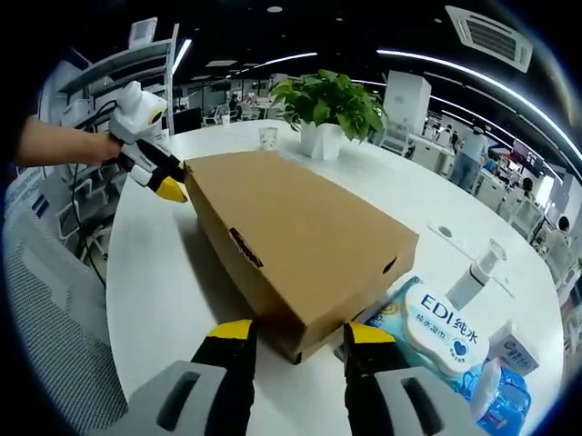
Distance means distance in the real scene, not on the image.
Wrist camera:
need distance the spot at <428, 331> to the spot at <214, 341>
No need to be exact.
6 inches
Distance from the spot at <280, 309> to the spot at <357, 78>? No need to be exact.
260 inches
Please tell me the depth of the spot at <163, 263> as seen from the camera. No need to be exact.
9 inches
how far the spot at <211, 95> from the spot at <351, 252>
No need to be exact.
272 inches
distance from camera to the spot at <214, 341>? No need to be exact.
3 inches
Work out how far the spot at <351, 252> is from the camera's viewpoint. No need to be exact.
5 inches
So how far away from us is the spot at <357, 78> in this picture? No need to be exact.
168 inches
